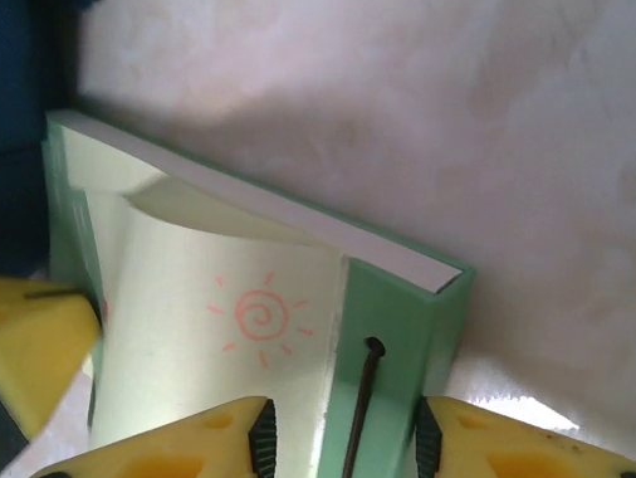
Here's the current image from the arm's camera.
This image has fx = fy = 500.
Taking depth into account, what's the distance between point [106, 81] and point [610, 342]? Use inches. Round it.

~6 inches.

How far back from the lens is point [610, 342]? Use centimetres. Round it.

~8 centimetres.

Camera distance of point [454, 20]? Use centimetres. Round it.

~9 centimetres.

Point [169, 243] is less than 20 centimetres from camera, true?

Yes.

